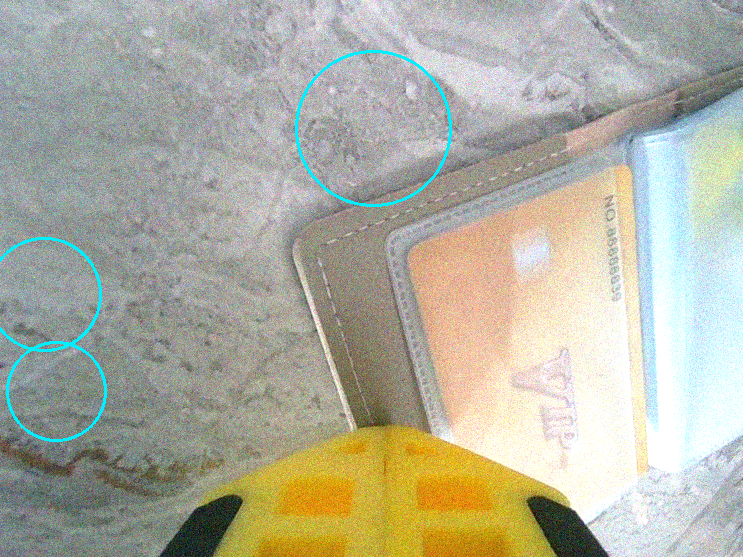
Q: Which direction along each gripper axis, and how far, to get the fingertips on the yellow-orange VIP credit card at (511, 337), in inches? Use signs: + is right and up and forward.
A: (1, 1, 1)
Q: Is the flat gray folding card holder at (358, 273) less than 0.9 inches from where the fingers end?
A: no
